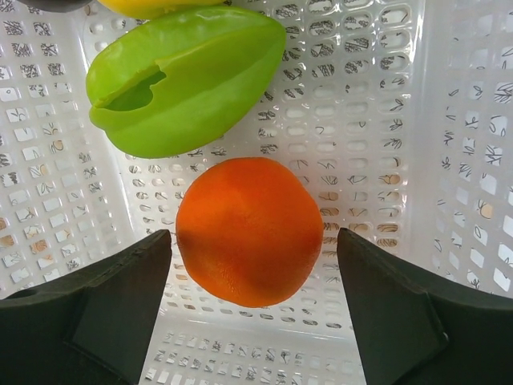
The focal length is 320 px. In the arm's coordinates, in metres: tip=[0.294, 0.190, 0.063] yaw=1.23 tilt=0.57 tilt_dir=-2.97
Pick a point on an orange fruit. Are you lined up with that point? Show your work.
Orange fruit: pixel (250, 222)
Spot straight below the gripper: (253, 236)
Offset right in the picture ≈ 0.002 m
Offset up in the picture ≈ 0.013 m
Picture right, in the arm's axes = (cos(yaw), sin(yaw)) = (cos(1.23), sin(1.23)) = (0.334, 0.942)
Picture up, in the arm's axes = (-sin(yaw), cos(yaw)) = (-0.942, 0.334)
Move = offset right * picture right + offset up * picture up = 0.002 * (0.334, 0.942) + 0.013 * (-0.942, 0.334) = (-0.012, 0.006) m
Target = tip + move = (0.294, 0.190) + (-0.012, 0.006) = (0.282, 0.196) m
Distance to move = sqrt((-0.012)^2 + 0.006^2) = 0.013 m
Lined up (within 0.02 m)? 0.013 < 0.02, so yes
